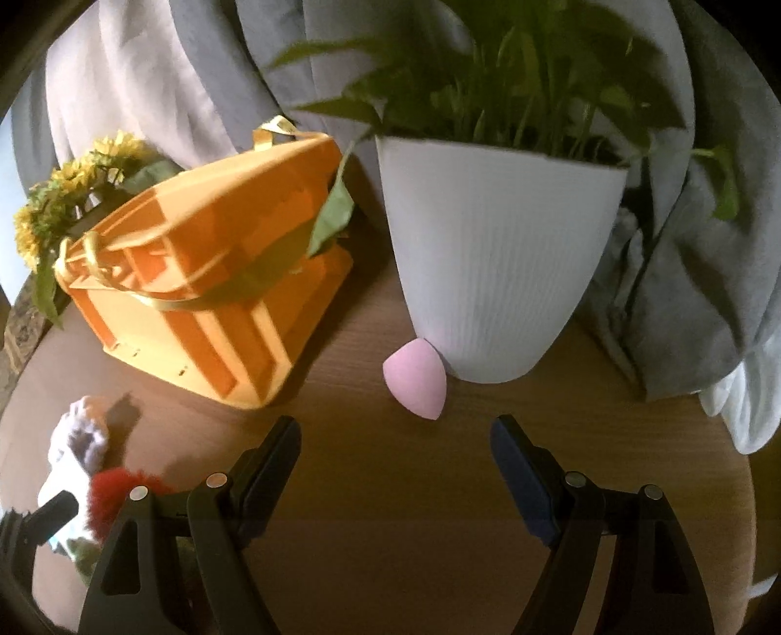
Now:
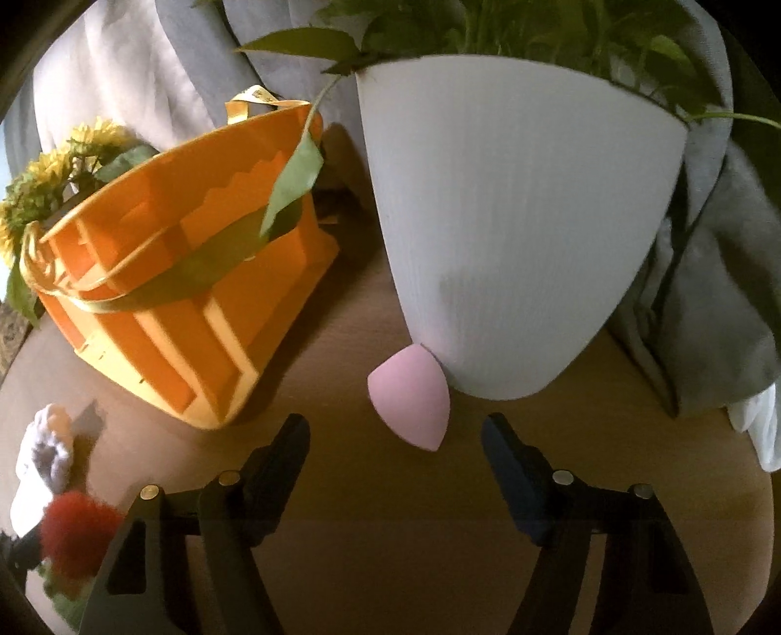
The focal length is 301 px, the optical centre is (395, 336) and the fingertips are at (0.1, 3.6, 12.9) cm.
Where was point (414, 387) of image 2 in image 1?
[419, 372]
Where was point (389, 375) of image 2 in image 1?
[399, 362]
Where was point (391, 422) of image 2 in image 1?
[401, 399]
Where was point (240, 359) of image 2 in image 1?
[277, 352]
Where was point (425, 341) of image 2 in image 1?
[428, 337]
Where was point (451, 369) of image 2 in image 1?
[448, 359]
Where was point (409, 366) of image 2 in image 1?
[415, 355]
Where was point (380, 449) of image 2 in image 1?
[392, 422]
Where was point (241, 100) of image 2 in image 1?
[267, 129]
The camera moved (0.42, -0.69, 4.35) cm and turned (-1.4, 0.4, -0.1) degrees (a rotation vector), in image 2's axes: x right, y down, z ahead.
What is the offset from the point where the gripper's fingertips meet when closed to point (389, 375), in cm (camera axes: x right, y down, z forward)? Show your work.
Match in image 1: (399, 362)
Lens distortion: small
Without the rotation = (399, 362) rotated by (1.4, -0.4, 0.1) degrees = (397, 355)
Shift in y = 355 - 375 = -20 px
Pixels from centre = 355 - 336 = 19 px
Depth = (focal length * move down - pixels from centre * move ahead) / shift = (301 * (-0.69) - 19 * 4.35) / (-20) = (-207.69 - 82.65) / (-20) = -290.34 / (-20) = 14.5 cm
Right of the camera = (x - centre x) * depth / focal length = (389 - 395) * 14.5 / 301 = -0.3 cm
Down from the camera = (y - centre y) * depth / focal length = (375 - 336) * 14.5 / 301 = 1.9 cm
Offset = (right, down, depth) - fingertips = (-0.3, 1.9, 14.5) - (0.1, 3.6, 12.9) = (-0.4, -1.7, 1.6) cm
Would closing now pinch that exact spot? no
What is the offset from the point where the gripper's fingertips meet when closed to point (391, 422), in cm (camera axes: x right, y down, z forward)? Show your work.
Match in image 1: (401, 399)
Lens distortion: small
Without the rotation = (401, 399) rotated by (1.4, -0.4, 0.1) degrees = (399, 391)
Shift in y = 391 - 422 = -31 px
Pixels from centre = 391 - 336 = 55 px
Depth = (focal length * move down - pixels from centre * move ahead) / shift = (301 * (-0.69) - 55 * 4.35) / (-31) = (-207.69 - 239.25) / (-31) = -446.94 / (-31) = 14.4 cm
Right of the camera = (x - centre x) * depth / focal length = (391 - 395) * 14.4 / 301 = -0.2 cm
Down from the camera = (y - centre y) * depth / focal length = (422 - 336) * 14.4 / 301 = 4.1 cm
Offset = (right, down, depth) - fingertips = (-0.2, 4.1, 14.4) - (0.1, 3.6, 12.9) = (-0.3, 0.5, 1.5) cm
Would closing now pinch that exact spot? maybe
